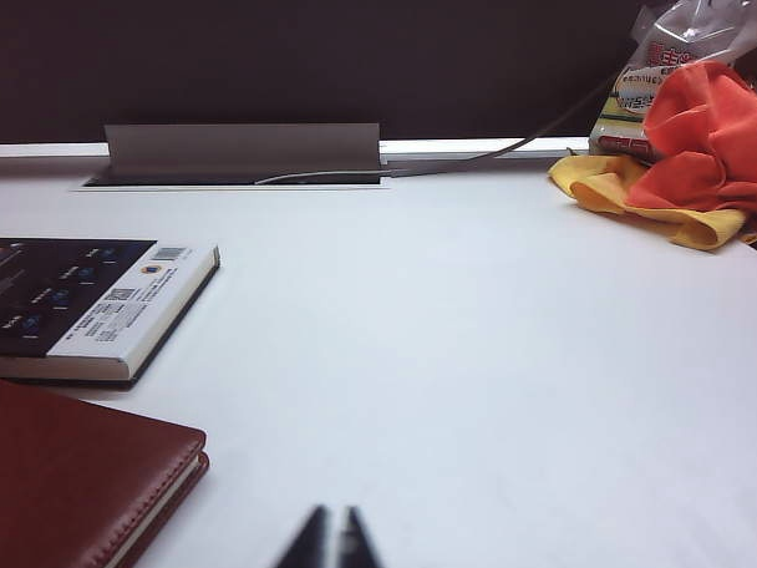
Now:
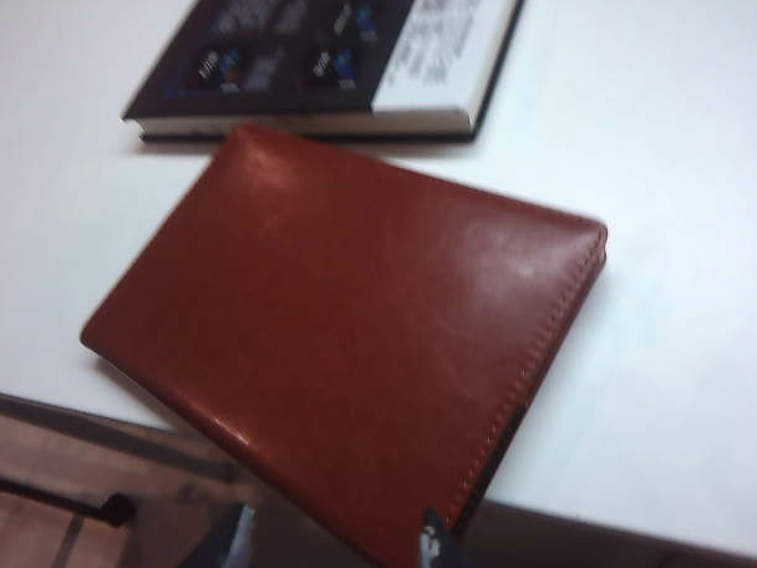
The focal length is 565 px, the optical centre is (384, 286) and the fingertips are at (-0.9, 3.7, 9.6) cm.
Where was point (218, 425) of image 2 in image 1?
out of view
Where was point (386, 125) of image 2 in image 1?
[57, 365]
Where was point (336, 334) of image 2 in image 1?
out of view
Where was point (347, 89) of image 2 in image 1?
[29, 340]
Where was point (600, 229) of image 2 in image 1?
[201, 436]
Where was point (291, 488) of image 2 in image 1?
out of view
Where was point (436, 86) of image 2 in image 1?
[105, 343]
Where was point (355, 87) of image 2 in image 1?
[36, 339]
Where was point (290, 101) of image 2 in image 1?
out of view
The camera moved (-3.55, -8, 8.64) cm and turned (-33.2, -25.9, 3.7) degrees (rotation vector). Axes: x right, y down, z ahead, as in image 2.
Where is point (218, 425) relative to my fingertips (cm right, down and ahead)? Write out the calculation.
Same point in image 1: out of view, so can't triangulate
Depth by eye: about 23.4 cm
Right of the camera = (x - centre x) * depth / focal length = (218 - 384) * 23.4 / 565 = -6.9 cm
Down from the camera = (y - centre y) * depth / focal length = (425 - 286) * 23.4 / 565 = 5.8 cm
From the fingertips = (right, down, depth) - fingertips = (-6.9, 5.8, 23.4) - (-0.9, 3.7, 9.6) = (-6.0, 2.1, 13.8) cm
Between the fingers? no
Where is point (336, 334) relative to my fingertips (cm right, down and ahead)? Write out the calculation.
Same point in image 1: out of view, so can't triangulate
Depth by eye: about 23.3 cm
Right of the camera = (x - centre x) * depth / focal length = (336 - 384) * 23.3 / 565 = -2.0 cm
Down from the camera = (y - centre y) * depth / focal length = (334 - 286) * 23.3 / 565 = 2.0 cm
From the fingertips = (right, down, depth) - fingertips = (-2.0, 2.0, 23.3) - (-0.9, 3.7, 9.6) = (-1.1, -1.7, 13.7) cm
Between the fingers? no
